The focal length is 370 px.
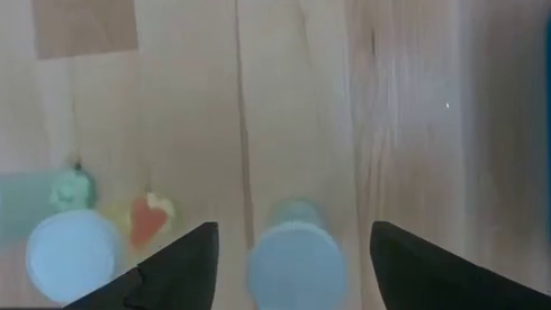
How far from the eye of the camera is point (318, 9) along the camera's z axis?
15.2 cm

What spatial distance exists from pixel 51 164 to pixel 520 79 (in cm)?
19.9

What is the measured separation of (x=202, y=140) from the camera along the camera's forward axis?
15.5cm

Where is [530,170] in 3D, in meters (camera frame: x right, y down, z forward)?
(0.102, 0.006, 0.150)

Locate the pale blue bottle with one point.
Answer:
(296,274)

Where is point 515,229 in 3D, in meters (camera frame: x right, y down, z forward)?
(0.097, 0.030, 0.151)

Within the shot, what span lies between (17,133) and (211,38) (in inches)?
3.83

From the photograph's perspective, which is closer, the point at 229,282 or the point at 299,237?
the point at 299,237

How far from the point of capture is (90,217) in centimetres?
9.8

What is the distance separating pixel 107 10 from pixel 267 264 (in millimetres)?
130

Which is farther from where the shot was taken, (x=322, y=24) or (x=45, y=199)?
(x=322, y=24)

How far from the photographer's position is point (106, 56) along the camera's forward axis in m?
0.157

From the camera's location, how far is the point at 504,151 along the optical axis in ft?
0.493

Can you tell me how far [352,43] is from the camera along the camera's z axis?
152 mm

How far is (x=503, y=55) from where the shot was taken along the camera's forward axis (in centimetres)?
14.9

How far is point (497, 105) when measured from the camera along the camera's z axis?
0.491 ft

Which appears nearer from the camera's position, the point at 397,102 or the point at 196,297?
the point at 196,297

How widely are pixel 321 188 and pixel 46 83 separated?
128 millimetres
